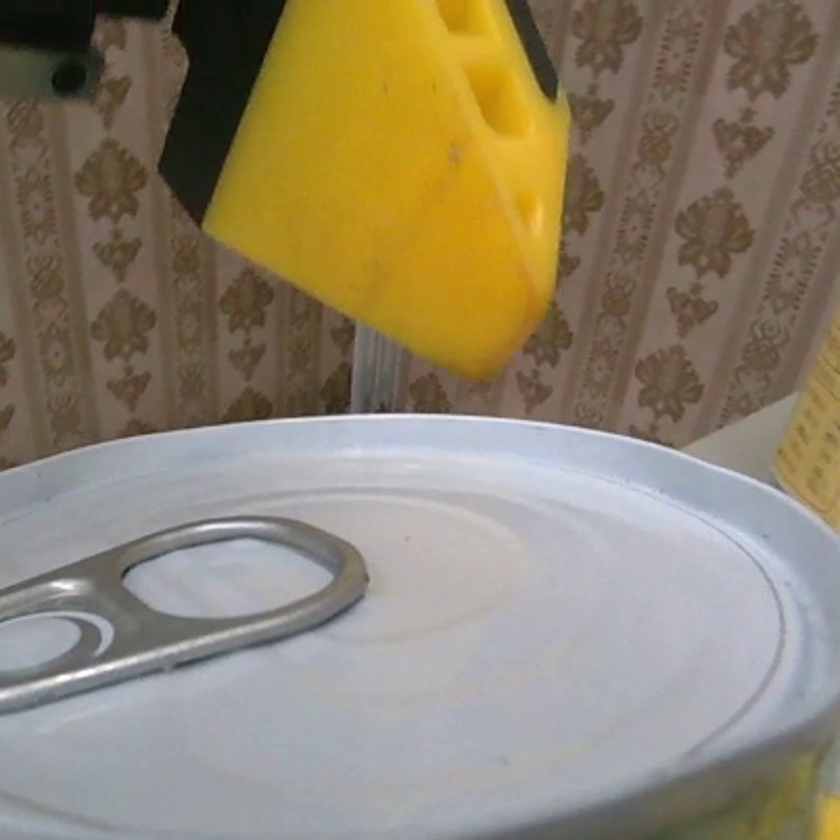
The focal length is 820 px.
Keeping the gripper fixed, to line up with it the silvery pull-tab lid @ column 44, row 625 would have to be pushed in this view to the right.
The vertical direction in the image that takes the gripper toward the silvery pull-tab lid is up.
